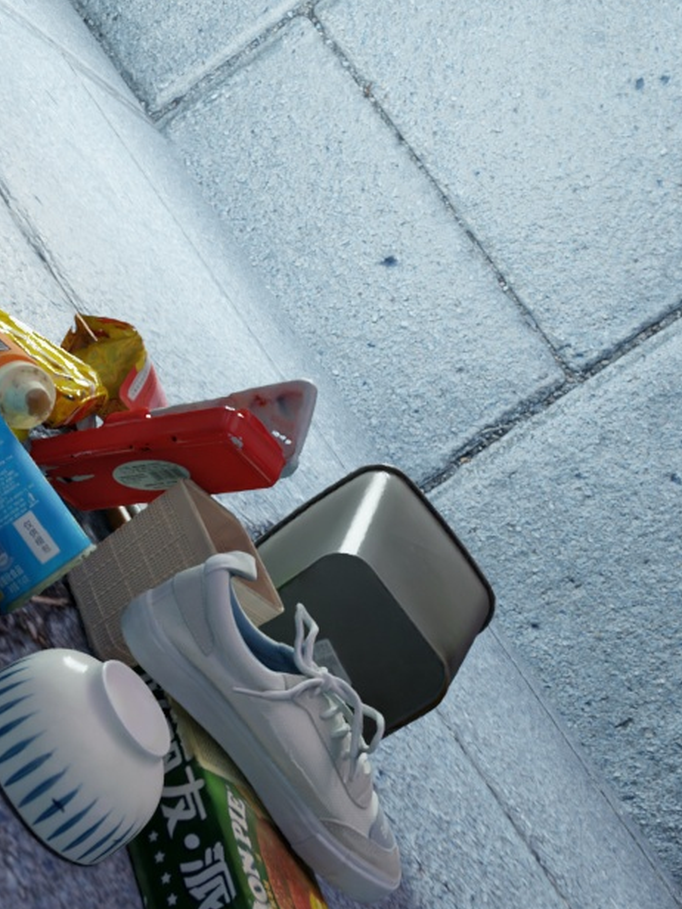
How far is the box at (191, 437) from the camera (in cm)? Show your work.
Edge pixels: (33, 459), (315, 407)
True span across the line of sight ≈ 20.7 cm
Span in the image = sqrt((315 - 33)^2 + (459 - 407)^2) = 287 px
Focal length ≈ 1350 px
Depth = focal length * true span / span in the image = 1350 * 20.7 / 287 = 97.4 cm
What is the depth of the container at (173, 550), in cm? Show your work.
Edge pixels: (81, 619), (251, 539)
True span across the line of sight ≈ 12.8 cm
Span in the image = sqrt((251 - 81)^2 + (619 - 539)^2) = 188 px
Depth = focal length * true span / span in the image = 1350 * 12.8 / 188 = 91.9 cm
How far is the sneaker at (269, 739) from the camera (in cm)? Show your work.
Edge pixels: (148, 589), (397, 887)
True span across the line of sight ≈ 23.1 cm
Span in the image = sqrt((397 - 148)^2 + (887 - 589)^2) = 388 px
Depth = focal length * true span / span in the image = 1350 * 23.1 / 388 = 80.4 cm
